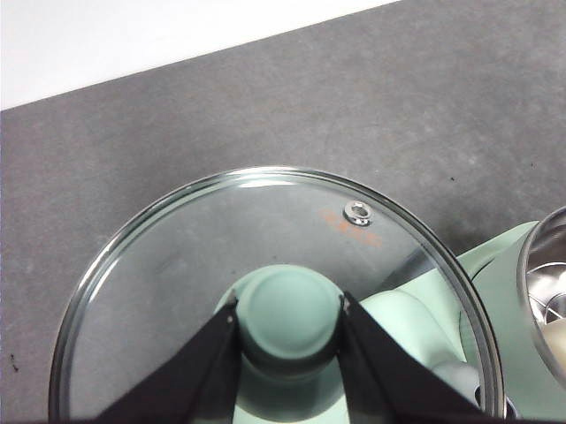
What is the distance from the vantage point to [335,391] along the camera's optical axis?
0.377ft

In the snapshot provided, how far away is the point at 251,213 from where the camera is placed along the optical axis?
0.174m

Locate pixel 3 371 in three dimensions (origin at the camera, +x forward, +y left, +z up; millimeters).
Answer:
(322, 230, -128)

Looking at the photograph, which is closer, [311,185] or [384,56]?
[311,185]

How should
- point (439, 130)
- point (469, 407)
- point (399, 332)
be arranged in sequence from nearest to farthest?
point (469, 407), point (399, 332), point (439, 130)

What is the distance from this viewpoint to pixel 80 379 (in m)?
0.140

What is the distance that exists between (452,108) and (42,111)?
0.480 m

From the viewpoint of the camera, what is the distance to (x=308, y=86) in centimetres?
50.2

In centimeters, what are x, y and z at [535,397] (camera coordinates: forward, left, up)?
(24.4, -14.9, -11.3)

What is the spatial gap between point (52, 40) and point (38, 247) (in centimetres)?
20.7

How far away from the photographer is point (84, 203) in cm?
39.8

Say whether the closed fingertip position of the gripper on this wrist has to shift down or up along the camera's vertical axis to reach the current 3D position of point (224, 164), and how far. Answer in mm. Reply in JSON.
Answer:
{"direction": "up", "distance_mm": 81}

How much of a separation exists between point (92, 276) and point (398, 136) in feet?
1.304

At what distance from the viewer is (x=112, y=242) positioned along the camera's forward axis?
157 millimetres

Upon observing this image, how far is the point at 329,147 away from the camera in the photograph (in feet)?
1.504

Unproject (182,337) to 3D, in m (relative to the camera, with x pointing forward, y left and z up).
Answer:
(0.178, 0.047, -0.056)

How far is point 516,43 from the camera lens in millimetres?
576

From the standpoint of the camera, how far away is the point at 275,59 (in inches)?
20.51

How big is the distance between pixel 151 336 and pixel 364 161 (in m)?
0.336

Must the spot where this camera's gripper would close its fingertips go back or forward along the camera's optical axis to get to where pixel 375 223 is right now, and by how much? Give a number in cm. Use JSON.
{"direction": "forward", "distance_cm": 4.5}

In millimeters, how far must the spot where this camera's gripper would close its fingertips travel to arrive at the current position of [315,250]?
53

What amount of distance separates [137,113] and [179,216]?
0.337 meters

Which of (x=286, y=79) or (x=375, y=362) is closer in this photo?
(x=375, y=362)

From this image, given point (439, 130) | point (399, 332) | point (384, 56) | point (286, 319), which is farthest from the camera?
point (384, 56)

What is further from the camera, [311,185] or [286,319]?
[311,185]

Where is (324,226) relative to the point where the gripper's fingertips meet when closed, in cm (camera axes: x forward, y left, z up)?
(5.0, -1.4, 2.3)
